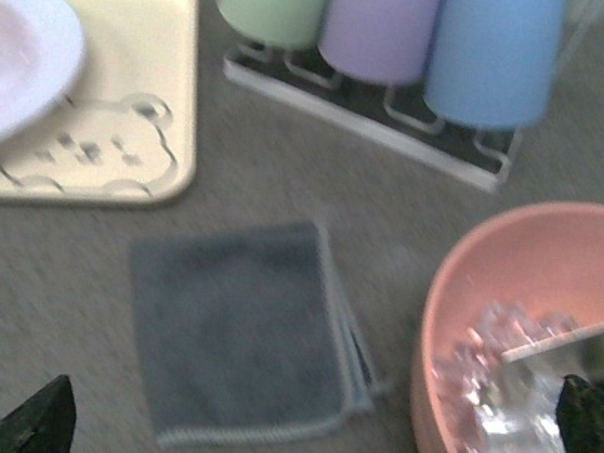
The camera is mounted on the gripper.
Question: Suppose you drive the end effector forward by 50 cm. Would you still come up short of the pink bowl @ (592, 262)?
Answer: nope

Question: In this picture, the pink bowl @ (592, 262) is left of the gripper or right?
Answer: My answer: right.

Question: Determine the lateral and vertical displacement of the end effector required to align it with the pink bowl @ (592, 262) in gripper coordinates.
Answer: The gripper should go 16.9 cm right and 8.7 cm down.

